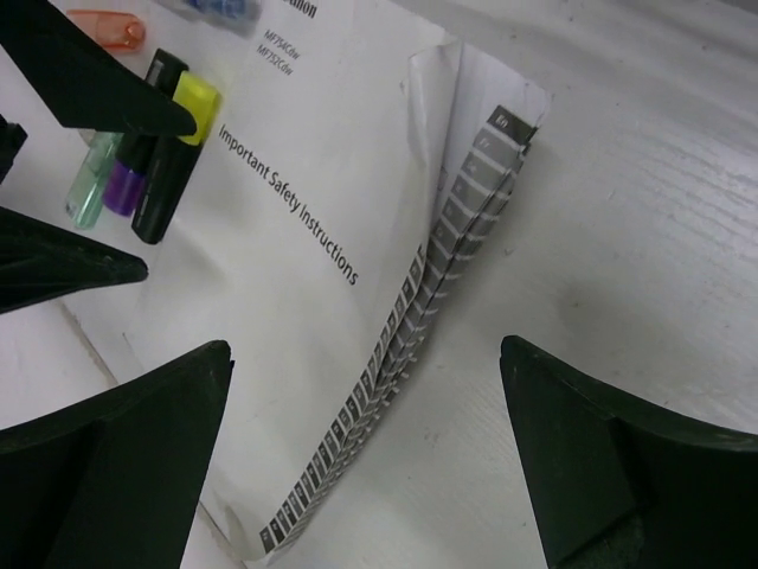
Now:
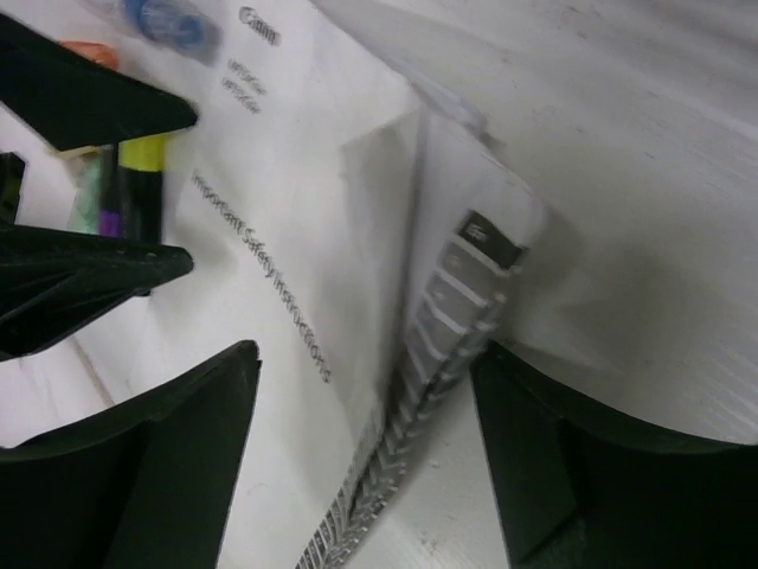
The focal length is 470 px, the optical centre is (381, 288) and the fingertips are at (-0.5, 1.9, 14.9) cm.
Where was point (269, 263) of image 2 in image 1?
[295, 199]
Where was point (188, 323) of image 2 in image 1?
[202, 266]
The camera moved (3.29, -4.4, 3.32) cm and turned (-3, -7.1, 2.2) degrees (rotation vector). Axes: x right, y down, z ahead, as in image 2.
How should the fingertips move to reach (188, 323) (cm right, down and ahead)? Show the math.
Same point in image 1: (202, 266)
Lens distortion: small
Without the rotation = (202, 266) rotated by (3, 7.1, -2.2) degrees = (264, 248)
Parallax in x = 264 - 188 = 76 px
Pixels from centre = 264 - 381 = -117 px
Depth = (focal length × move right - pixels from centre × move ahead) / parallax = (470 × 3.29 - (-117) × 3.32) / 76 = (1546.3 - (-388.44)) / 76 = 1934.74 / 76 = 25.5 cm
Right of the camera = (x - centre x) × depth / focal length = (188 - 381) × 25.5 / 470 = -10.5 cm
Down from the camera = (y - centre y) × depth / focal length = (323 - 288) × 25.5 / 470 = 1.9 cm
From the fingertips = (right, down, depth) - fingertips = (-10.5, 1.9, 25.5) - (-0.5, 1.9, 14.9) = (-10.0, 0.0, 10.6) cm
If I closed now, would that point be between the fingertips? no
